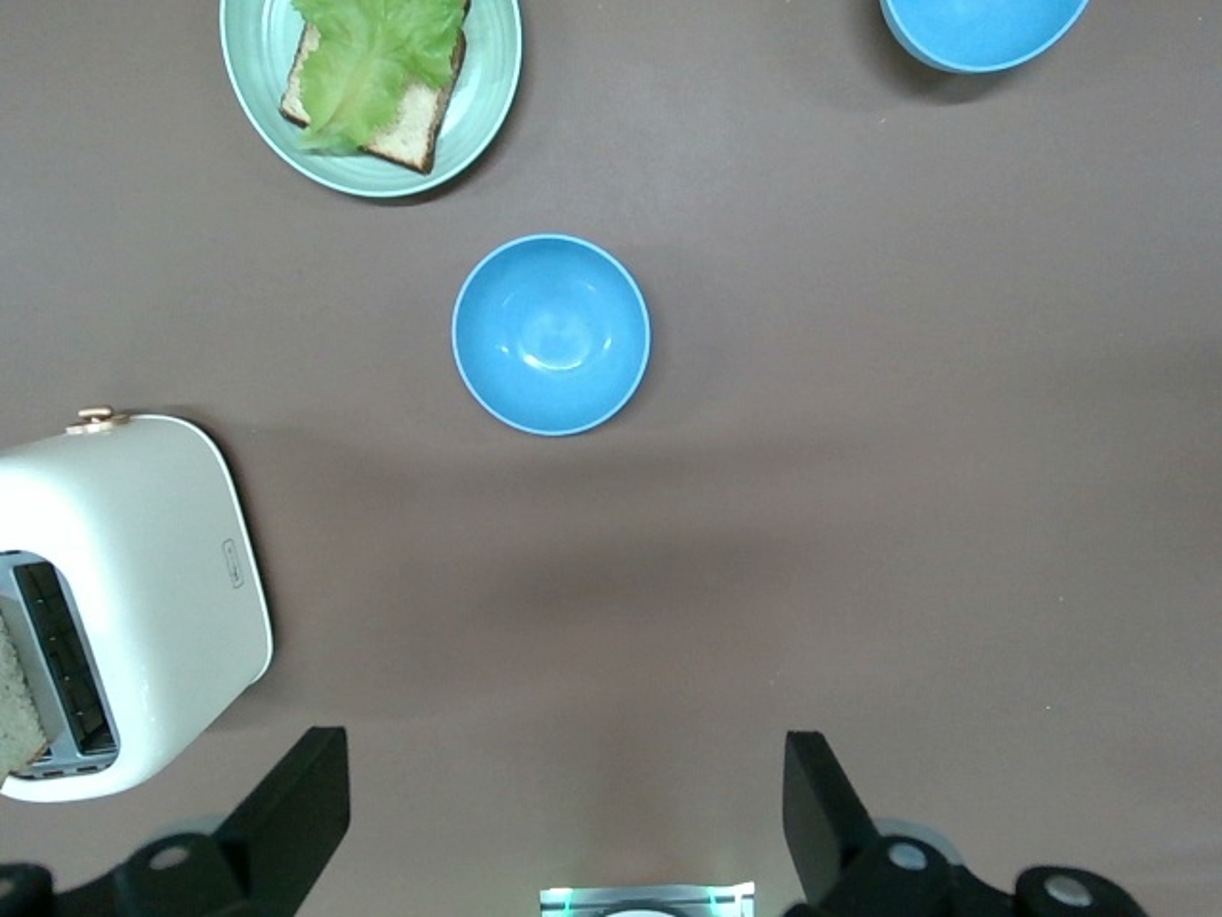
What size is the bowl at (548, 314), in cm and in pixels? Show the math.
Actual span: about 13.5 cm
Edges: (551, 235), (551, 434)
Apparent span = 434 - 235 = 199 px
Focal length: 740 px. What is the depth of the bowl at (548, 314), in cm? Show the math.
Distance = focal length * actual span / apparent span = 740 * 13.5 / 199 = 50.2 cm
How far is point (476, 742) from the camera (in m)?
0.631
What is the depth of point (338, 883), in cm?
66.9
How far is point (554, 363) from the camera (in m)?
0.539
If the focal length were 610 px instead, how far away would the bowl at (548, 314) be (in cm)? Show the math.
Distance = focal length * actual span / apparent span = 610 * 13.5 / 199 = 41.4 cm
